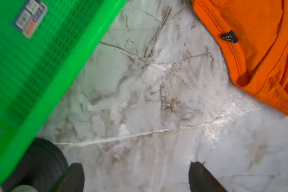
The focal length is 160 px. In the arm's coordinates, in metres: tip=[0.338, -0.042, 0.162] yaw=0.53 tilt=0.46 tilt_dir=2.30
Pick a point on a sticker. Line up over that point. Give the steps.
Sticker: at (30, 16)
Going straight down, the gripper lands at: (147, 113)
Gap right in the image ≈ -0.178 m
Gap up in the image ≈ 0.140 m
Image right, in the arm's axes = (cos(yaw), sin(yaw)) = (cos(0.53), sin(0.53)) = (0.863, 0.506)
Image up, in the arm's axes = (-sin(yaw), cos(yaw)) = (-0.506, 0.863)
Move = gap right * image right + gap up * image up = -0.178 * (0.863, 0.506) + 0.140 * (-0.506, 0.863) = (-0.224, 0.031) m
Target = tip + move = (0.338, -0.042) + (-0.224, 0.031) = (0.114, -0.011) m
Length of the move = sqrt((-0.224)^2 + 0.031^2) = 0.226 m
Lined up before moving (within 0.02 m)? 0.226 >= 0.02, so no
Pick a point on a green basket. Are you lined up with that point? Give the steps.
Green basket: at (82, 60)
Going straight down, the gripper lands at: (147, 113)
Gap right in the image ≈ -0.060 m
Gap up in the image ≈ 0.068 m
Image right, in the arm's axes = (cos(yaw), sin(yaw)) = (cos(0.53), sin(0.53)) = (0.863, 0.506)
Image up, in the arm's axes = (-sin(yaw), cos(yaw)) = (-0.506, 0.863)
Move = gap right * image right + gap up * image up = -0.060 * (0.863, 0.506) + 0.068 * (-0.506, 0.863) = (-0.086, 0.028) m
Target = tip + move = (0.338, -0.042) + (-0.086, 0.028) = (0.252, -0.014) m
Length of the move = sqrt((-0.086)^2 + 0.028^2) = 0.090 m
Lined up (within 0.02 m)? 0.090 >= 0.02, so no
